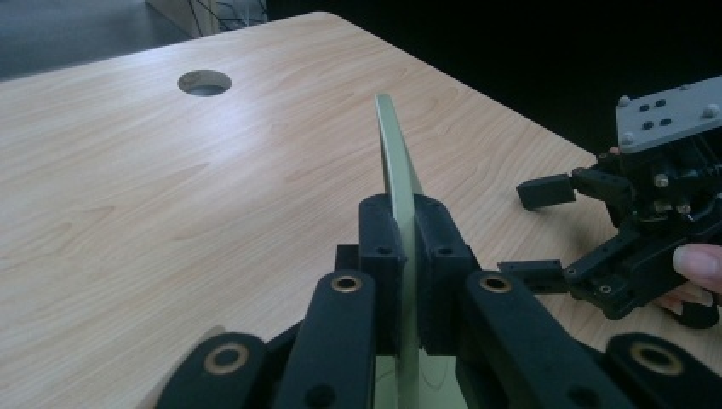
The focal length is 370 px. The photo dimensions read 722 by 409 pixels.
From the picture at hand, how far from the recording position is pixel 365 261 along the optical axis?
0.079m

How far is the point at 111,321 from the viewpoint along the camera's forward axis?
197 millimetres

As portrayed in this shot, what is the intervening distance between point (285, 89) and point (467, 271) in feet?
1.114

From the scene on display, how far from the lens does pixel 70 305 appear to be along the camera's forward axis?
19.9cm

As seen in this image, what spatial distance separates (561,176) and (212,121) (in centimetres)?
29.6

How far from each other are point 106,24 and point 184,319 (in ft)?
5.975

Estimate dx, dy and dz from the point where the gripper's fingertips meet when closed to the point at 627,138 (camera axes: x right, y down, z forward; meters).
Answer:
(0.124, -0.039, 0.072)

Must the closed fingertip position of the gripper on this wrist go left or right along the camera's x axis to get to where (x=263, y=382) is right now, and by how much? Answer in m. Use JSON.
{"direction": "left", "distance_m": 0.026}

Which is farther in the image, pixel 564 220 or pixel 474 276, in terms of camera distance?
pixel 564 220

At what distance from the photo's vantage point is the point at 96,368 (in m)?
0.180

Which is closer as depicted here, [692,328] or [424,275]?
[424,275]

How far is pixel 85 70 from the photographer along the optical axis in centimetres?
34.2

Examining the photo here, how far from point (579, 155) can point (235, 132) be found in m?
0.347

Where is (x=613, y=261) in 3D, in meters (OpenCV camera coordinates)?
(0.147, 0.033, 0.211)

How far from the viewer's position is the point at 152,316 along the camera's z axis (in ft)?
0.663

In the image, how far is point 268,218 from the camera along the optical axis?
0.858ft

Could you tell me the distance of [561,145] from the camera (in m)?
0.393

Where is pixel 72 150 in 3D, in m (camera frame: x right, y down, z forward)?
(-0.215, -0.040, 0.274)

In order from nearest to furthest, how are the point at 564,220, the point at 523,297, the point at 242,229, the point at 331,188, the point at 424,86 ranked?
the point at 523,297
the point at 242,229
the point at 331,188
the point at 564,220
the point at 424,86

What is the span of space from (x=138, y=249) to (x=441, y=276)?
216mm

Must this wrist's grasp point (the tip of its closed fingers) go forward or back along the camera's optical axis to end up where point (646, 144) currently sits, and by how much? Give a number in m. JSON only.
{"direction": "forward", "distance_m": 0.069}

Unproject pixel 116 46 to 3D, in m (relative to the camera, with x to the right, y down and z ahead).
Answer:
(-0.947, -0.611, 1.424)

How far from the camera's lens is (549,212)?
0.318m

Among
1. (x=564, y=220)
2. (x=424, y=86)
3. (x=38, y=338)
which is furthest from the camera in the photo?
(x=424, y=86)

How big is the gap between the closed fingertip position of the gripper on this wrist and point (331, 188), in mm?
184

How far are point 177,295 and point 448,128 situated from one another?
0.946 feet

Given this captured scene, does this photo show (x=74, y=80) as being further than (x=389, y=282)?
Yes
